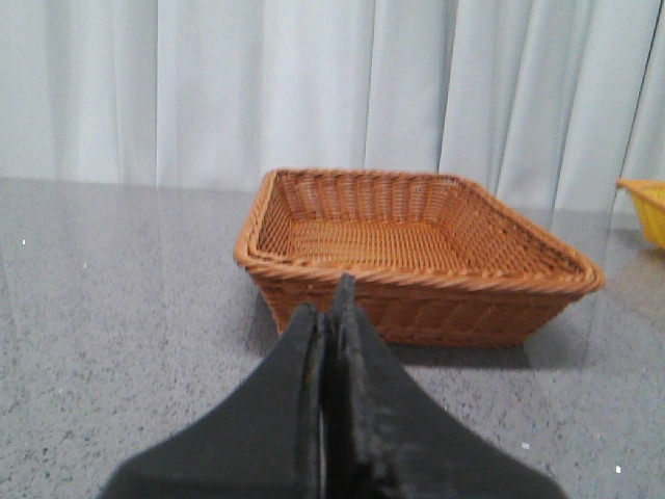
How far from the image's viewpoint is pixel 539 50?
2.434 ft

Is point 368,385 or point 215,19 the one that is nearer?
point 368,385

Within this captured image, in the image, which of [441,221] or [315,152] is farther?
[315,152]

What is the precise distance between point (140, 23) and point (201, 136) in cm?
17.1

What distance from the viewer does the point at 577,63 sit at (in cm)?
76.4

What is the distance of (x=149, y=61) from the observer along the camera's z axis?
2.390 ft

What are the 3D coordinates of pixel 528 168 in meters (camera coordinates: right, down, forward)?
(0.305, -0.090, 0.800)

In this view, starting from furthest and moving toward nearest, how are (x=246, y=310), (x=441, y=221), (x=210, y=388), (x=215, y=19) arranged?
(x=215, y=19), (x=441, y=221), (x=246, y=310), (x=210, y=388)

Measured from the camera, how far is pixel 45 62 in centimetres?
73.1

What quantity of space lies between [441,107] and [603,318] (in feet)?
1.410

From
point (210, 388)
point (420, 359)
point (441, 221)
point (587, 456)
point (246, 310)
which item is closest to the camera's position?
point (587, 456)

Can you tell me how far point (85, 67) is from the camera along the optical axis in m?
0.735

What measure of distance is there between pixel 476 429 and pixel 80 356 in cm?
24.1

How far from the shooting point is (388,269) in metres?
0.308

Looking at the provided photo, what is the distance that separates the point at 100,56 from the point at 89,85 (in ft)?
0.147

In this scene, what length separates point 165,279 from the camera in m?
0.445

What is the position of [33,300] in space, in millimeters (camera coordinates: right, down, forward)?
(-228, 57, 391)

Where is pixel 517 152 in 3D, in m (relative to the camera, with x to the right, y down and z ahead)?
(0.284, -0.114, 0.788)

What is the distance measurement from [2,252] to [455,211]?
1.515 ft

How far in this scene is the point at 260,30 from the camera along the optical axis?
724 mm

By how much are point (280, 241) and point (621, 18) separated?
0.616 meters

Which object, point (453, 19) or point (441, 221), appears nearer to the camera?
point (441, 221)

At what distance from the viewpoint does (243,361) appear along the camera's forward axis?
1.069ft
